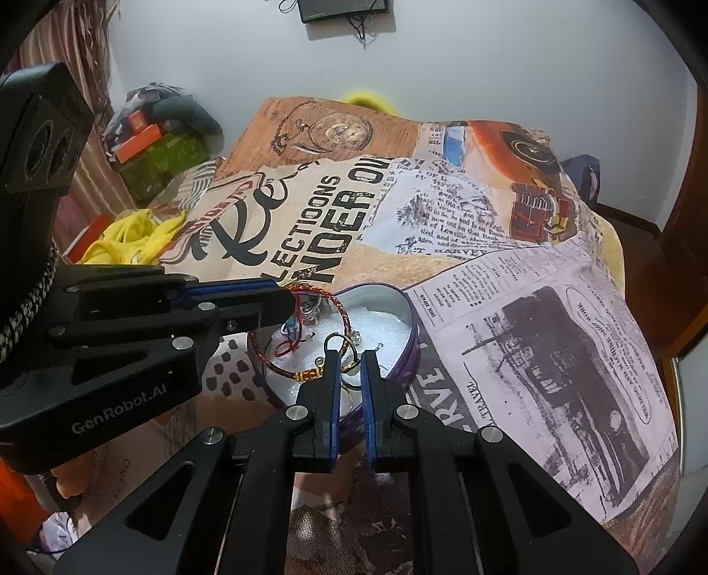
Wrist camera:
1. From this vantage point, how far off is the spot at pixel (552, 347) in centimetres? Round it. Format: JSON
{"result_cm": 14}
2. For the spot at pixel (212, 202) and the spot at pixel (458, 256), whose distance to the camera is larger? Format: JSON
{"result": "spot at pixel (212, 202)"}
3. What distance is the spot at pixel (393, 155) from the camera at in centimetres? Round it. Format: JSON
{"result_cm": 45}
